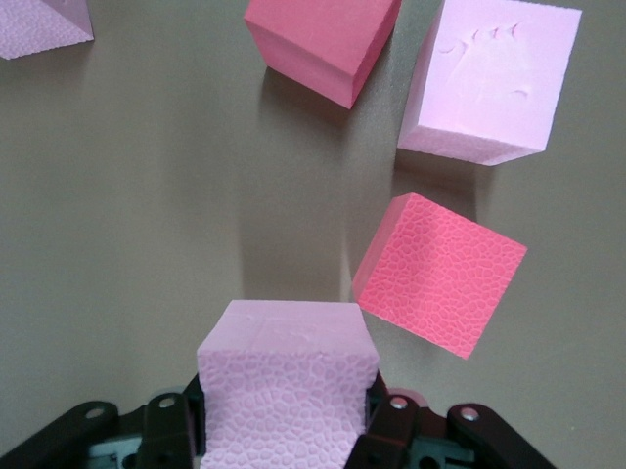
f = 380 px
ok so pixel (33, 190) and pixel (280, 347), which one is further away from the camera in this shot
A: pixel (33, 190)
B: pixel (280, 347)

A

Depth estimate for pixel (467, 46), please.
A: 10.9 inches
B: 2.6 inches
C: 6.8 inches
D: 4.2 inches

C

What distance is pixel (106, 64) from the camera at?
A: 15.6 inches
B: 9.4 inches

B

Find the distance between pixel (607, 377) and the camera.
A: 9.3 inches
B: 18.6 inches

A

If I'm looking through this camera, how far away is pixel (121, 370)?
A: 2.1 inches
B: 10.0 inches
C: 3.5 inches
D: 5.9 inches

B

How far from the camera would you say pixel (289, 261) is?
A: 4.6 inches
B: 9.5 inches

B

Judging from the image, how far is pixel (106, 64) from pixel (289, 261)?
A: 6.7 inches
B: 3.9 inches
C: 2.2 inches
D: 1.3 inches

A

